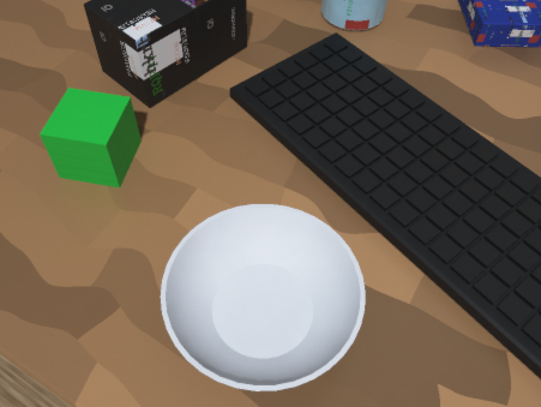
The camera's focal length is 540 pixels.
Tell me the distance between the block at (92, 137) and the box at (169, 25).
0.116 m

Who is nearer to the camera, the block at (92, 137) or the spot at pixel (221, 67)?
the block at (92, 137)

Where along the depth axis is the box at (169, 25), counting from the camera?
0.430 m

How far from the camera would you say the spot at pixel (194, 321) is?
0.345 m

At what distance from the camera does the keyboard at (469, 220) appear?
0.390 m

When you look at this picture and think about how far things are from the camera, which would you say is nearer, the spot at pixel (253, 163) or the spot at pixel (240, 221)?
the spot at pixel (240, 221)

Could you estimate how far the spot at pixel (134, 223) is from the camera?
0.402 m

So how far away from us is the spot at pixel (324, 213) in this picture?
0.411 m

